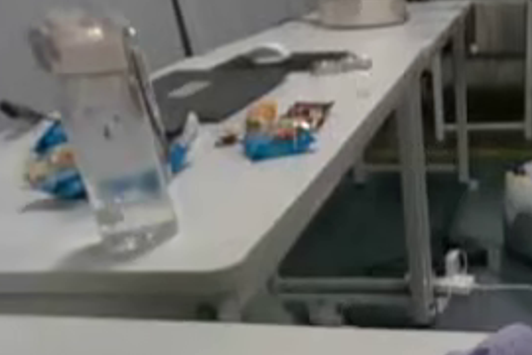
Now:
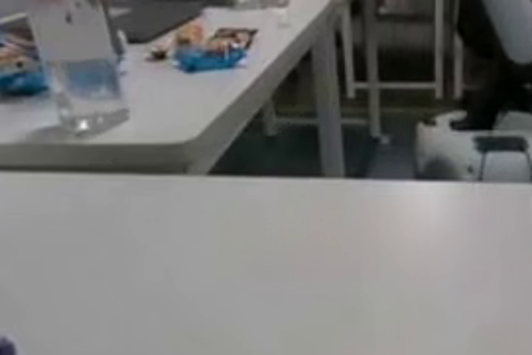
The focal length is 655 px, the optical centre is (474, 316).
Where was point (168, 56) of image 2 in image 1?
[237, 140]
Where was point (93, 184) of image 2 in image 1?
[115, 336]
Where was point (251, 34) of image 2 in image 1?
[325, 109]
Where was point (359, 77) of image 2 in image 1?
[448, 119]
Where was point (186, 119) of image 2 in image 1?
[238, 230]
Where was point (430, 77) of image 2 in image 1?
[520, 117]
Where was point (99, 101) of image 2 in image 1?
[148, 211]
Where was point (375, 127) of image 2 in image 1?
[463, 172]
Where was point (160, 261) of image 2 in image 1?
out of view
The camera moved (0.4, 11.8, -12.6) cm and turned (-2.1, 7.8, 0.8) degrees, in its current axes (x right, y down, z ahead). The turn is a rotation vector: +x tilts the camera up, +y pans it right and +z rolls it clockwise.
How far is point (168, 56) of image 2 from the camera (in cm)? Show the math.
In image 1: (237, 140)
Lens distortion: small
With the camera's turn undone = (237, 140) rotated by (2.1, -7.8, -0.8) degrees = (124, 106)
Disparity in y = 106 - 56 = 50 px
Pixels from centre = 106 - 316 = -210 px
Depth = (focal length * move down - pixels from centre * move ahead) / disparity = (655 * 11.8 - (-210) * (-12.6)) / 50 = (7729 - 2646) / 50 = 5083 / 50 = 101.7 cm
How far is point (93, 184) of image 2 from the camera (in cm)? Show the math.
In image 1: (115, 336)
Lens distortion: small
With the camera's turn undone = (115, 336) rotated by (2.1, -7.8, -0.8) degrees = (-11, 319)
Disparity in y = 319 - 184 = 135 px
Pixels from centre = 319 - 316 = 3 px
Depth = (focal length * move down - pixels from centre * move ahead) / disparity = (655 * 11.8 - 3 * (-12.6)) / 135 = (7729 - (-37.8)) / 135 = 7766.8 / 135 = 57.5 cm
